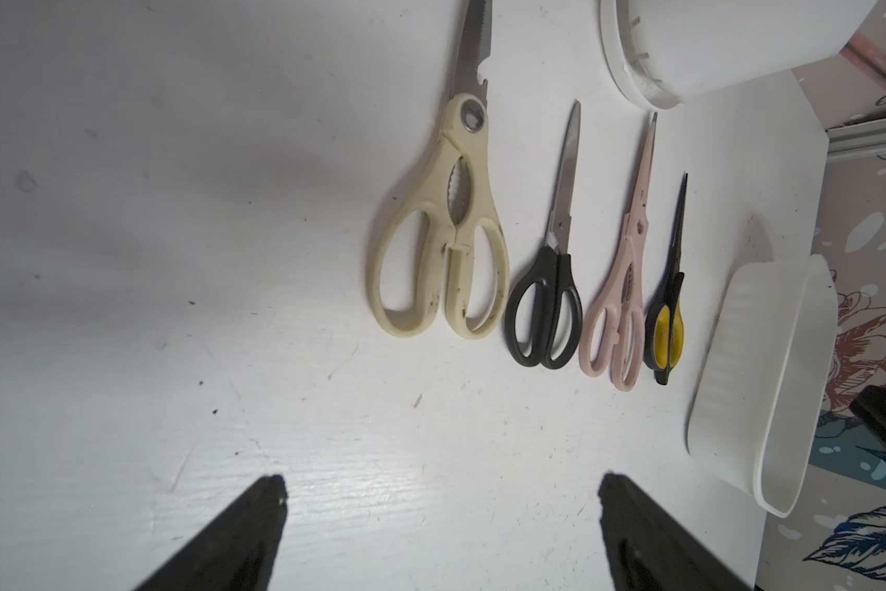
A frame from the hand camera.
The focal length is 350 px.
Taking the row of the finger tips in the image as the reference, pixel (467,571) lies below it.
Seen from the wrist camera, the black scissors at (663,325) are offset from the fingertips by 8 in right.
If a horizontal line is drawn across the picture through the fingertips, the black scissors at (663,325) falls above it.
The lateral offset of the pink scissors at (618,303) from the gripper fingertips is 5 in right.
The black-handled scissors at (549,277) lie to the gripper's right.
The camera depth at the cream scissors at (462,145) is 7 in.
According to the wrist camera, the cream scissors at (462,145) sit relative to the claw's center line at 3 in up.
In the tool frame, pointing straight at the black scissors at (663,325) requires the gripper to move down.
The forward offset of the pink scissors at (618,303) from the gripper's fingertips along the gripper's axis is 7 in.
